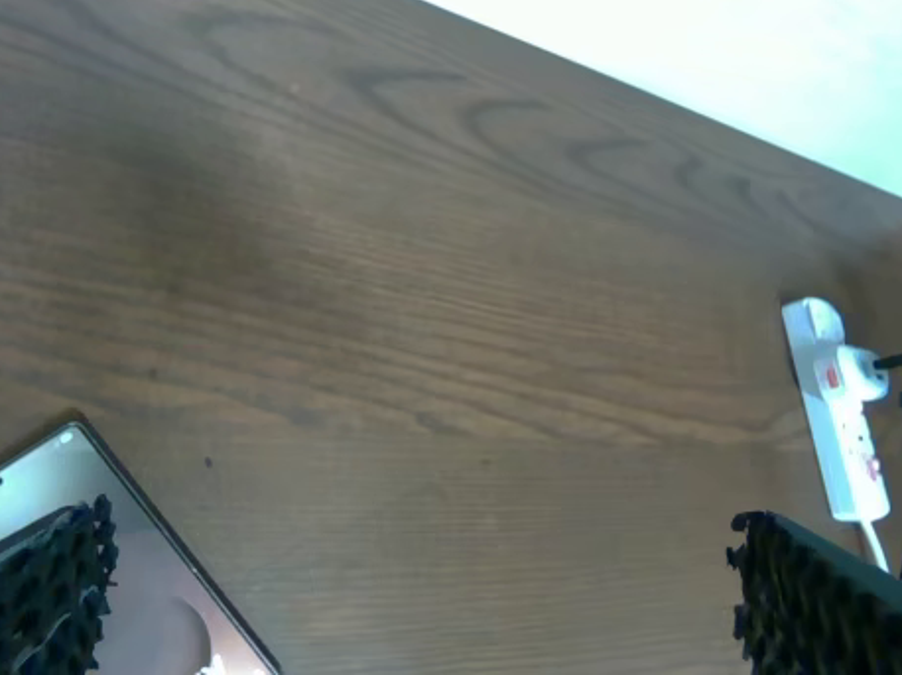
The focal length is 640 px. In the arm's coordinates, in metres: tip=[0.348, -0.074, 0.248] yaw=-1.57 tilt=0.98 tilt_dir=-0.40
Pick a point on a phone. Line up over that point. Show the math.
Phone: at (174, 626)
Going straight down, the gripper lands at: (170, 580)
Gap right in the picture ≈ 0.005 m
Gap up in the picture ≈ -0.019 m
Picture right, in the arm's axes = (cos(yaw), sin(yaw)) = (cos(-1.57), sin(-1.57)) = (0.001, -1.000)
Picture up, in the arm's axes = (-sin(yaw), cos(yaw)) = (1.000, 0.001)
Move = gap right · picture right + gap up · picture up = 0.005 · (0.001, -1.000) + (-0.019) · (1.000, 0.001) = (-0.019, -0.005) m
Goal = tip + move = (0.348, -0.074) + (-0.019, -0.005) = (0.329, -0.079) m
Length of the move = √((-0.019)² + (-0.005)²) = 0.01965 m
Lined up before moving (within 0.02 m)? 0.01965 < 0.02, so yes
